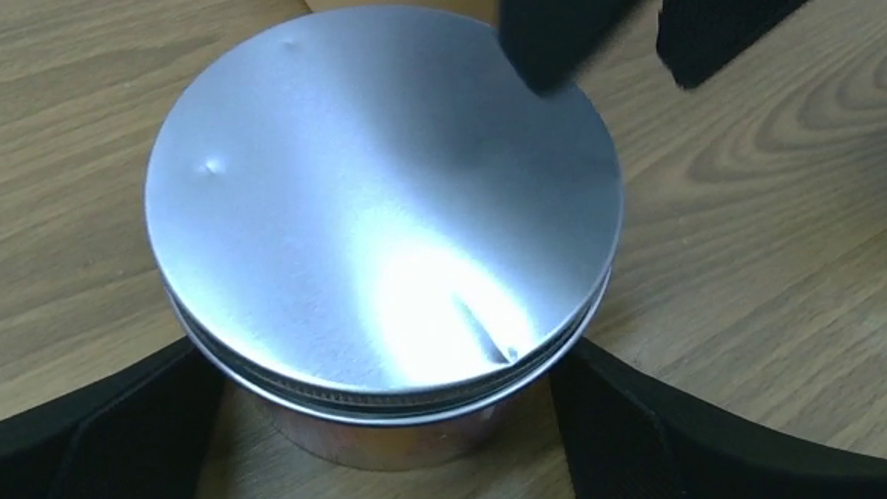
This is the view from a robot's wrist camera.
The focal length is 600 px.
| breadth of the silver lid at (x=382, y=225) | 7.7 cm |
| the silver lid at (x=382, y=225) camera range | 9.6 cm |
